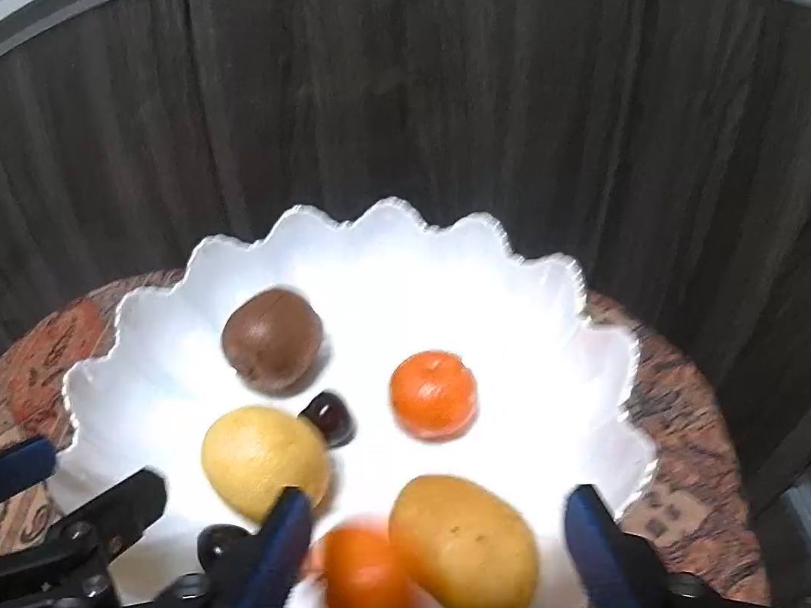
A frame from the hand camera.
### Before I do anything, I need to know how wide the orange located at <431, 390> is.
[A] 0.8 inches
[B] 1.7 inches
[B] 1.7 inches

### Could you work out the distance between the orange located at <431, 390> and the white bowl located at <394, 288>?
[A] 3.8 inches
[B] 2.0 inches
[A] 3.8 inches

